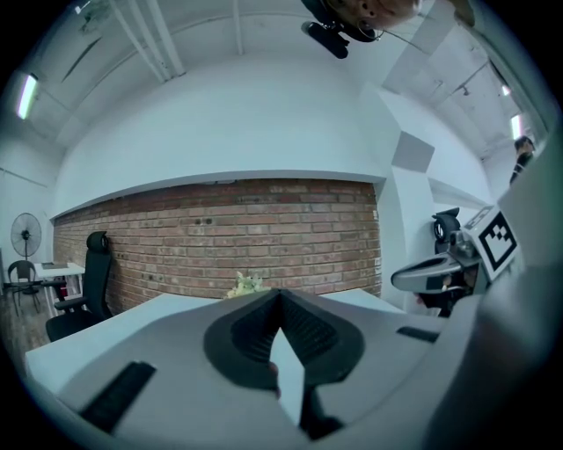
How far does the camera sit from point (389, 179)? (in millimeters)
Approximately 648 millimeters.
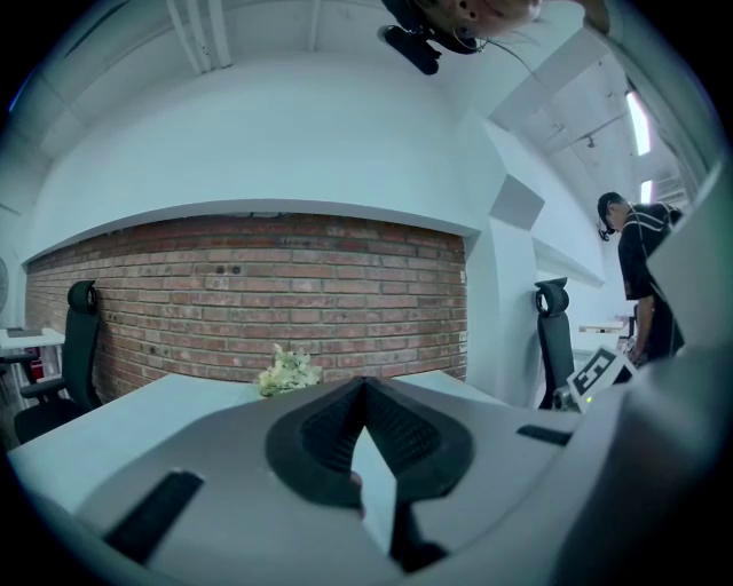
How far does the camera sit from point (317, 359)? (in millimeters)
Approximately 624 millimeters.
